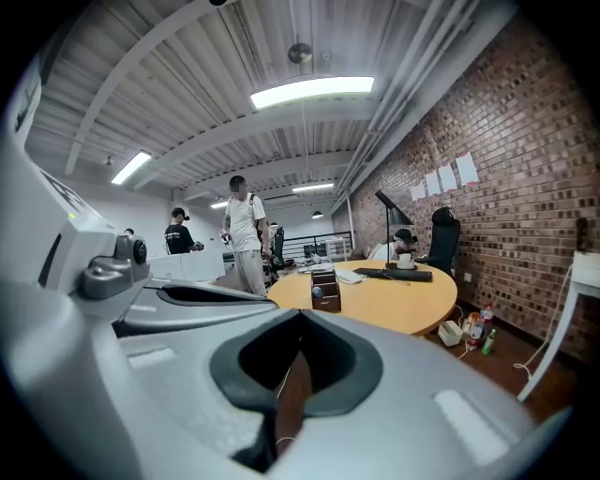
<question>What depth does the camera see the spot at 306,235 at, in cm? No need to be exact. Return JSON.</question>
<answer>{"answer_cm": 532}</answer>
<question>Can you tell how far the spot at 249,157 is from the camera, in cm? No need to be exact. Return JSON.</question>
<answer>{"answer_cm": 307}</answer>
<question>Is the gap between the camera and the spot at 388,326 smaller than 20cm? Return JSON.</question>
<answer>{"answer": false}</answer>
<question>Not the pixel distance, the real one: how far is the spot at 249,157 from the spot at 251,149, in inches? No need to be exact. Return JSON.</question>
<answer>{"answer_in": 14}</answer>
